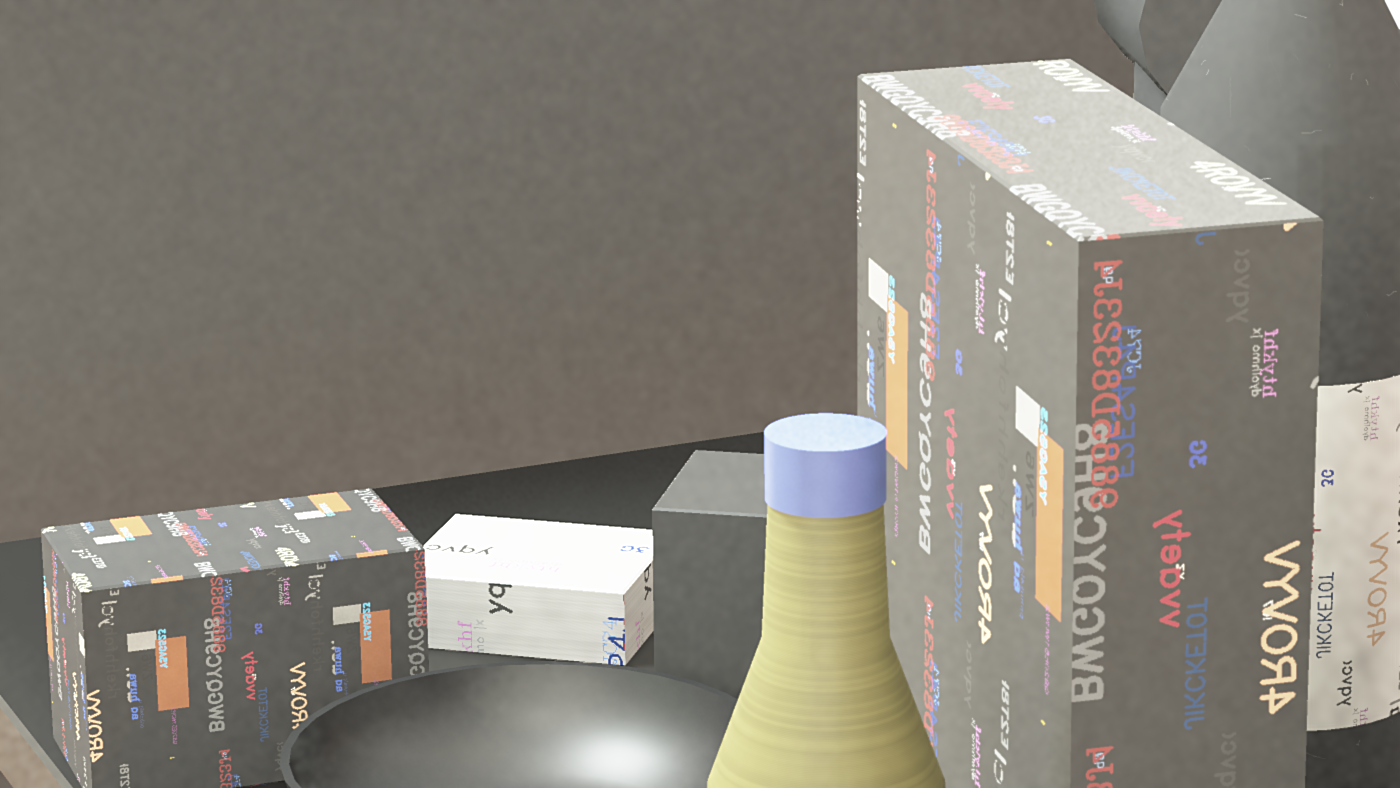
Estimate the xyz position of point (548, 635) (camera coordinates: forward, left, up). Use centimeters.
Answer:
(155.8, 5.4, -8.7)

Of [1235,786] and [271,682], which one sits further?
[271,682]

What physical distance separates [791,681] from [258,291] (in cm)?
78.8

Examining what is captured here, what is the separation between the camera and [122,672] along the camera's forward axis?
1424 millimetres

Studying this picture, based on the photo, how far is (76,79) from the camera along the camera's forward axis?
5.772ft

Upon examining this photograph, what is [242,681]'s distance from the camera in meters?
1.439

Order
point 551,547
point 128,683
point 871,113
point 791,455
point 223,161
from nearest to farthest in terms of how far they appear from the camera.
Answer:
point 791,455 < point 871,113 < point 128,683 < point 551,547 < point 223,161

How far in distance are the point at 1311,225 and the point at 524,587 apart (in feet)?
1.836

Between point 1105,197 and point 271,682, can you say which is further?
point 271,682

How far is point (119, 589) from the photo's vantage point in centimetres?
141.5

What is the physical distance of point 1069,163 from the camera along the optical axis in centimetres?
110.2

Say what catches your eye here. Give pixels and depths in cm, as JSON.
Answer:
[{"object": "box", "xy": [539, 589], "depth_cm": 155.4}]

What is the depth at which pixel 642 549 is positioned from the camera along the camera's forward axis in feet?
5.209

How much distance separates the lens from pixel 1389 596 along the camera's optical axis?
137.9 centimetres

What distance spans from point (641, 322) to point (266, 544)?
46.5 cm

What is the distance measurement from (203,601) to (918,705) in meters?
0.321

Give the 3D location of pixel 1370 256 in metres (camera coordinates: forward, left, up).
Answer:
(1.338, -0.207, 0.042)

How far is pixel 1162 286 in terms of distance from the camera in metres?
1.043
